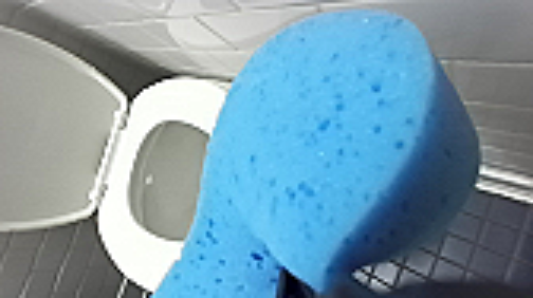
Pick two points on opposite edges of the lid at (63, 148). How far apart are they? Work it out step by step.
True size ~ 35.0 cm
Edges: (63, 52), (63, 223)
Size in the image = 223 - 52 = 171 px
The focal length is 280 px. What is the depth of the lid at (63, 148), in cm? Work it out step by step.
Distance from the camera = focal length * true size / size in the image = 280 * 35.0 / 171 = 57.3 cm
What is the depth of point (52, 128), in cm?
56.3
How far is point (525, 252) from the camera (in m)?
0.500
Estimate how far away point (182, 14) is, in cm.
32.7
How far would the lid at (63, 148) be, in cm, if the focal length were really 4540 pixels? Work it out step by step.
Distance from the camera = focal length * true size / size in the image = 4540 * 35.0 / 171 = 929.2 cm
